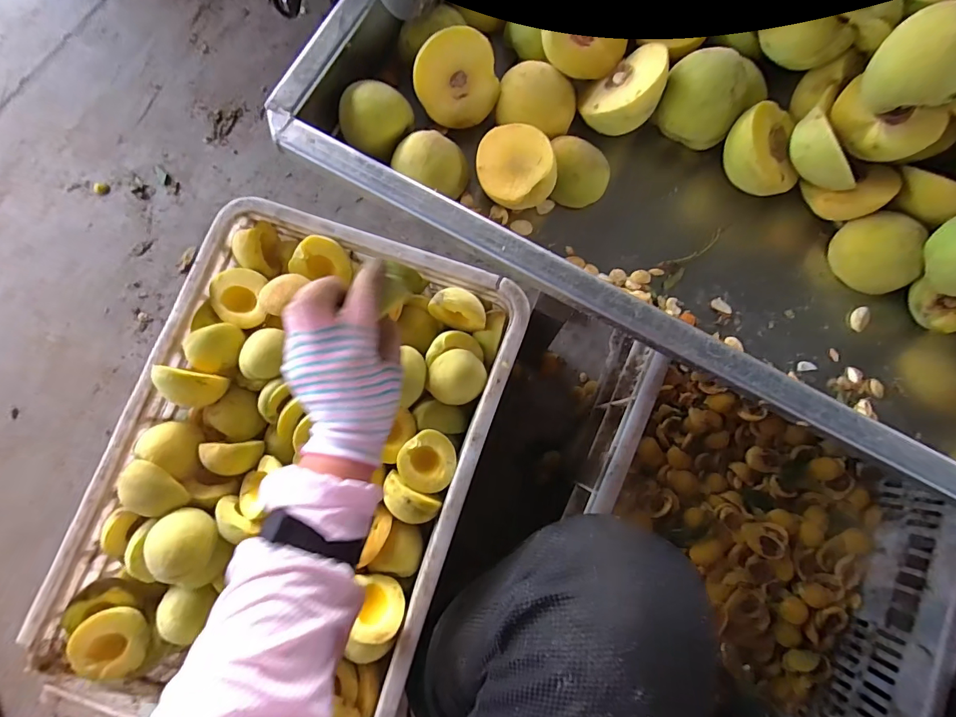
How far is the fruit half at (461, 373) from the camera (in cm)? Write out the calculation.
Opposite edges: (428, 376), (487, 376)
Real size ~ 6.2 cm
Size in the image = 487 - 428 = 59 px
Focal length ~ 450 px
Depth = focal length * real size / size in the image = 450 * 6.2 / 59 = 47.3 cm
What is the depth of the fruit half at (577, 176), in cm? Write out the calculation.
Opposite edges: (576, 136), (576, 209)
Real size ~ 5.7 cm
Size in the image = 209 - 136 = 73 px
Depth = focal length * real size / size in the image = 450 * 5.7 / 73 = 35.1 cm
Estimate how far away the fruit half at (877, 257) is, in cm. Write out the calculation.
Opposite edges: (826, 252), (922, 252)
Real size ~ 7.3 cm
Size in the image = 922 - 826 = 96 px
Depth = focal length * real size / size in the image = 450 * 7.3 / 96 = 34.2 cm
